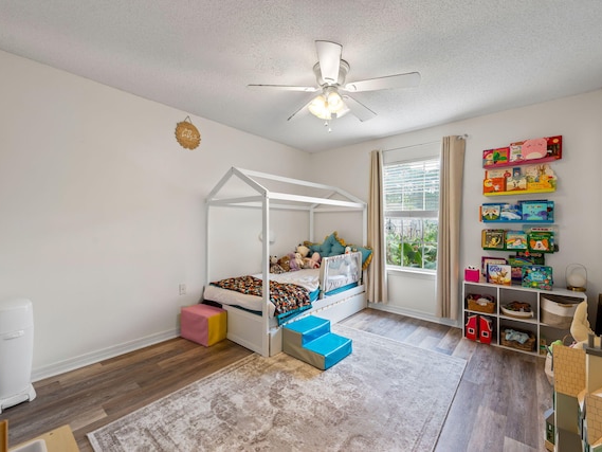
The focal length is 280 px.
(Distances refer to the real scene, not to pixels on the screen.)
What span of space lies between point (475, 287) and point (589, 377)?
218cm

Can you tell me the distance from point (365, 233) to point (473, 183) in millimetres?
1496

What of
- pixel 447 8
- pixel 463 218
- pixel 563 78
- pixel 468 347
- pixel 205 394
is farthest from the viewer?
pixel 463 218

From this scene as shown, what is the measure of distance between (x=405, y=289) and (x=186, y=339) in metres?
2.84

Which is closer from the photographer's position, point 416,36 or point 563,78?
point 416,36

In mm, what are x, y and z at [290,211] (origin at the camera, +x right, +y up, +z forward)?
(-174, 240, 4462)

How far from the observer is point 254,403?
6.28ft

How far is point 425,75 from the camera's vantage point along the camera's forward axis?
2.35 meters

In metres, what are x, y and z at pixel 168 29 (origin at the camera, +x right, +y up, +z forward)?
(-0.87, 1.29, 1.79)

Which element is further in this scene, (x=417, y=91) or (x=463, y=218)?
(x=463, y=218)

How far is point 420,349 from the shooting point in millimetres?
2771

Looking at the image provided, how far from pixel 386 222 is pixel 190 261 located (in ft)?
8.93

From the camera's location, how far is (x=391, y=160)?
3955 millimetres

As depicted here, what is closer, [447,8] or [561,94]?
[447,8]

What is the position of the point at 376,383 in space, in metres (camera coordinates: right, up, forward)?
(0.59, -1.24, 2.19)

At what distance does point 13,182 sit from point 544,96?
4712 mm

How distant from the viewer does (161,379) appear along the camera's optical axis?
7.20ft

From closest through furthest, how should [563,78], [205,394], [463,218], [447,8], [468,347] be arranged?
[447,8] < [205,394] < [563,78] < [468,347] < [463,218]

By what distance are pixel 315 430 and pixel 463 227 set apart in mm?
2780

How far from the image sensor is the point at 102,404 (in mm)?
1878

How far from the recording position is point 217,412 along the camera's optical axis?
6.00ft

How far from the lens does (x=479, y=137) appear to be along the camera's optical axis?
3235 mm

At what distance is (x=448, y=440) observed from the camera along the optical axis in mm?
1649
